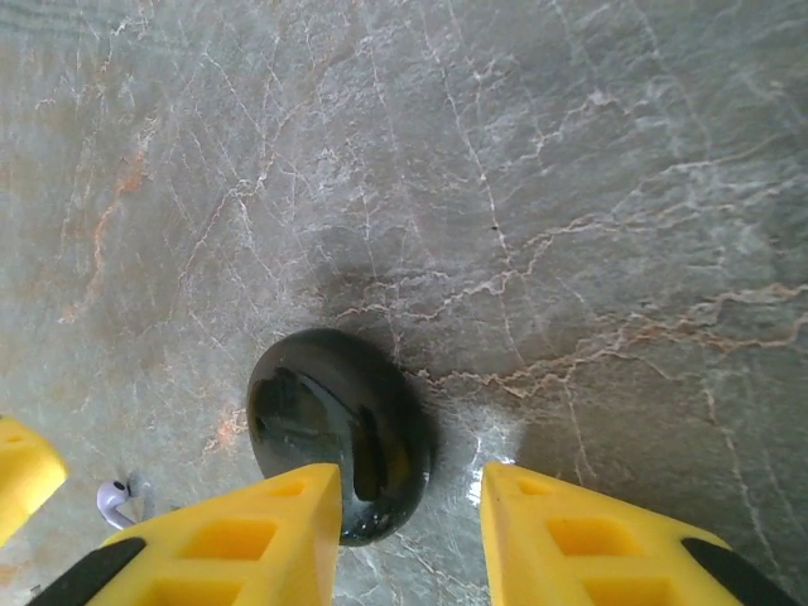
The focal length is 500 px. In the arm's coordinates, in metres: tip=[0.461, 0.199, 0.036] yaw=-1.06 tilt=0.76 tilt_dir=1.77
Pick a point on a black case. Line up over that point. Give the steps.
Black case: pixel (331, 423)
Where the gripper would land: (412, 483)
Error right in the picture ~ -0.016 m
Error up in the picture ~ 0.009 m
Picture right, in the arm's axes = (cos(yaw), sin(yaw)) = (cos(-1.06), sin(-1.06)) = (0.489, -0.872)
Picture up, in the arm's axes = (-sin(yaw), cos(yaw)) = (0.872, 0.489)
Move = error right * picture right + error up * picture up = -0.016 * (0.489, -0.872) + 0.009 * (0.872, 0.489) = (0.000, 0.018) m
New position = tip + move = (0.461, 0.199) + (0.000, 0.018) = (0.461, 0.217) m
Length of the move = sqrt(0.000**2 + 0.018**2) = 0.018 m
Lined up before the move (within 0.02 m)? 0.018 < 0.02, so yes
